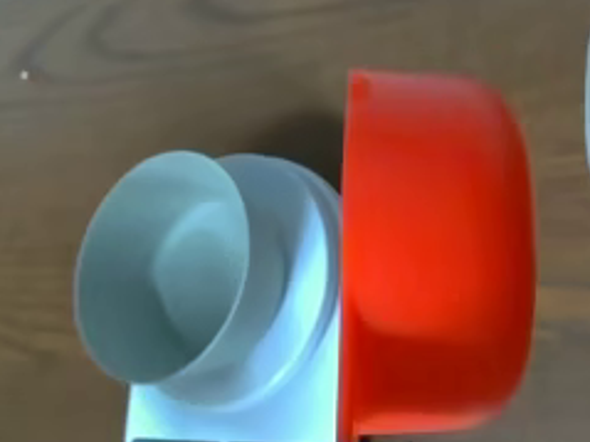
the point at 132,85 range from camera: 0.59 meters
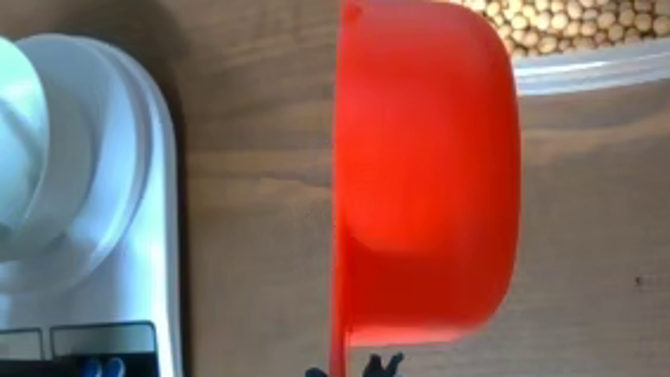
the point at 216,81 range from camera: 0.42 meters
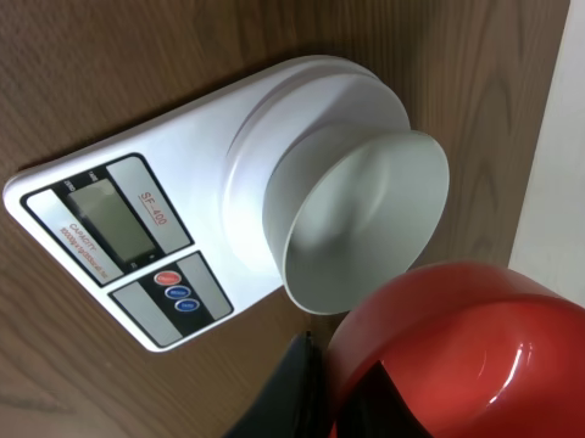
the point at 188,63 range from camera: 0.21 meters
